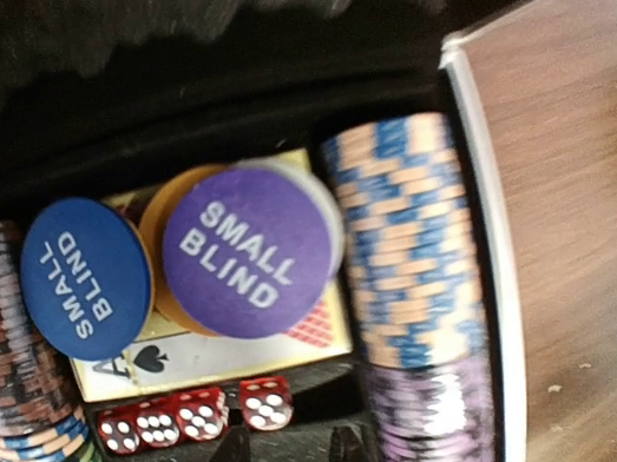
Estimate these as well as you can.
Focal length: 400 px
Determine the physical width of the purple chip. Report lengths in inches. 1.8 inches
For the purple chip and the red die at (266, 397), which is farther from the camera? the red die
